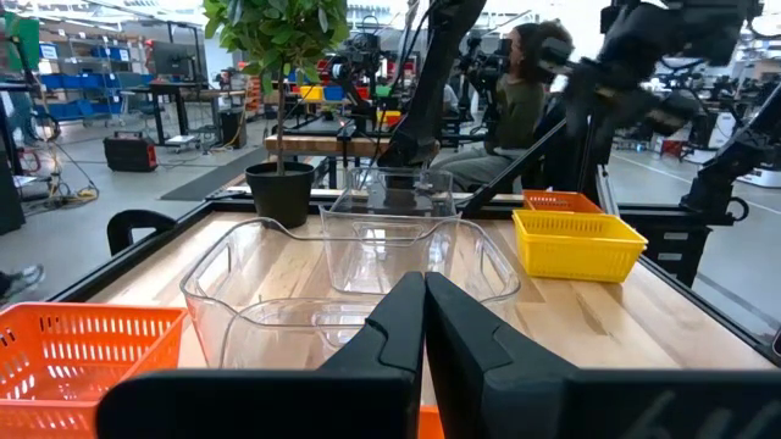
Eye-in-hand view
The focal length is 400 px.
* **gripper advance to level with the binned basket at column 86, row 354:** 19.8 cm
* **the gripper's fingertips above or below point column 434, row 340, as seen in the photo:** above
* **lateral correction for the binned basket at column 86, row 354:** left
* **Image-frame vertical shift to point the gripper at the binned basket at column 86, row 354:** down
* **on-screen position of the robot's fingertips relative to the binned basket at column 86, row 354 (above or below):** above
